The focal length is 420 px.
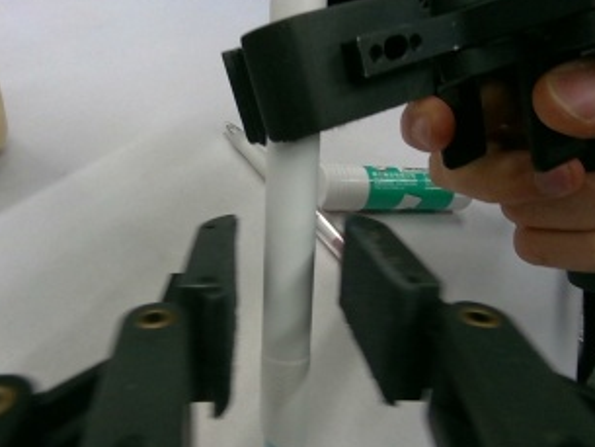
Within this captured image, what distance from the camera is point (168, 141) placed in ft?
0.85

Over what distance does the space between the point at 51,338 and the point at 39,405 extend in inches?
4.63

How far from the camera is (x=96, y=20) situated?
13.88 inches

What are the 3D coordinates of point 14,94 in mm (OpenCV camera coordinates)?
(-183, -83, 255)

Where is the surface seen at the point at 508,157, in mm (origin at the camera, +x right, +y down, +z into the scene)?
(71, -23, 151)

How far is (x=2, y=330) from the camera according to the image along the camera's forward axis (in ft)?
0.50

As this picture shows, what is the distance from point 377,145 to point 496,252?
0.353 feet

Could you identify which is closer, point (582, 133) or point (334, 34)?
point (334, 34)

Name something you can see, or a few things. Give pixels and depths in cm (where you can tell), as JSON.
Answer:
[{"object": "white tube", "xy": [291, 258], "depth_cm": 9.3}, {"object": "white desk", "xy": [84, 221], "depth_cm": 20.0}, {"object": "thin clear rod", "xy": [256, 155]}]

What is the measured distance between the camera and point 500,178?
5.99 inches

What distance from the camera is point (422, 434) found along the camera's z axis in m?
0.17

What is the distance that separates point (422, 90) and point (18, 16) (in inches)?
14.64

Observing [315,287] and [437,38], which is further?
[315,287]

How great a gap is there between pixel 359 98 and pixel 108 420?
8.0 centimetres

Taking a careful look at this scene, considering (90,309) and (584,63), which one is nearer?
(584,63)

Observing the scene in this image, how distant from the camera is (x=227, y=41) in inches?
14.94

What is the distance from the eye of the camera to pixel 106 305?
0.565ft

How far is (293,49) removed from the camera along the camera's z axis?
0.08 metres
